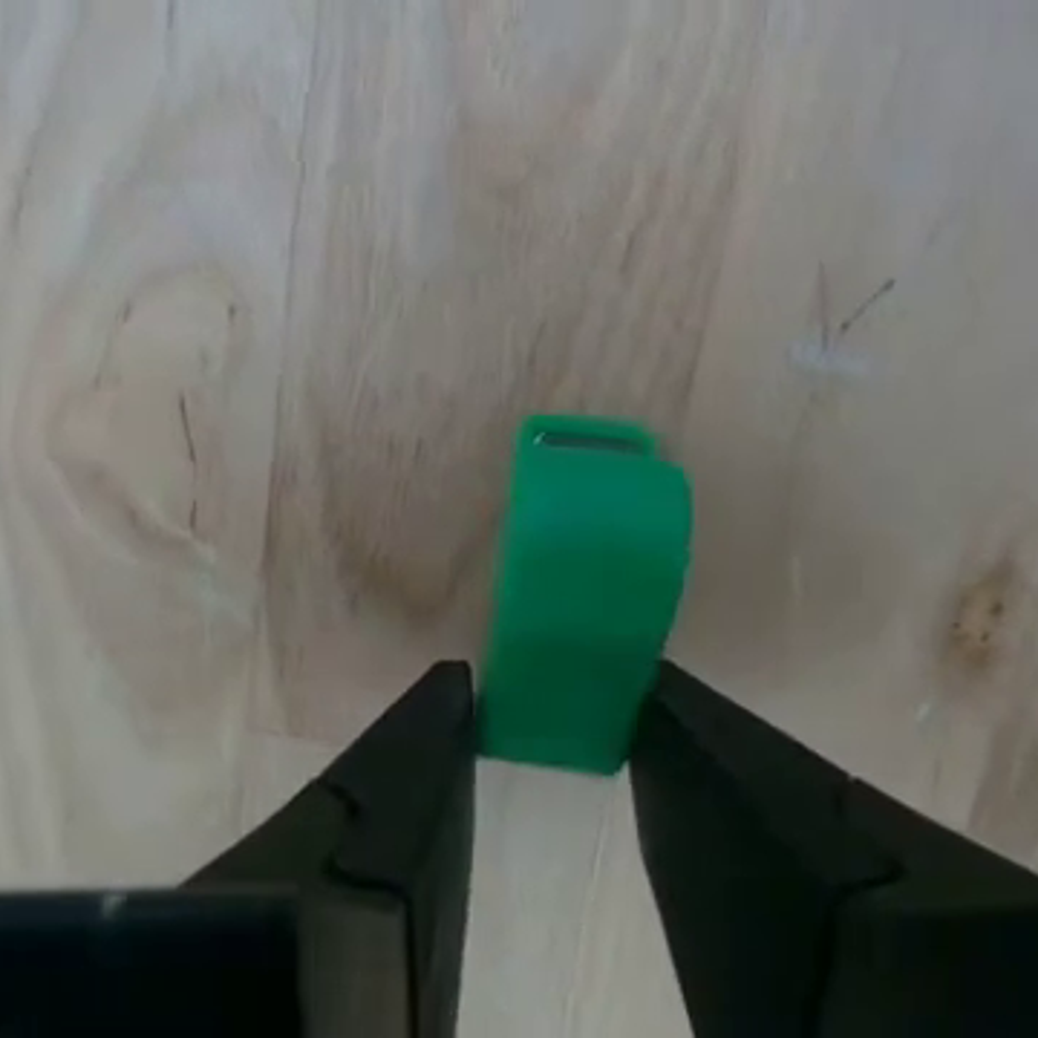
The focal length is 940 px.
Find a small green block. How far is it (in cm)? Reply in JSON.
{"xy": [598, 523], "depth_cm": 9.0}
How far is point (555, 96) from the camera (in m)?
0.100
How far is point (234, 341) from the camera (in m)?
0.109
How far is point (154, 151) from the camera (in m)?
0.103
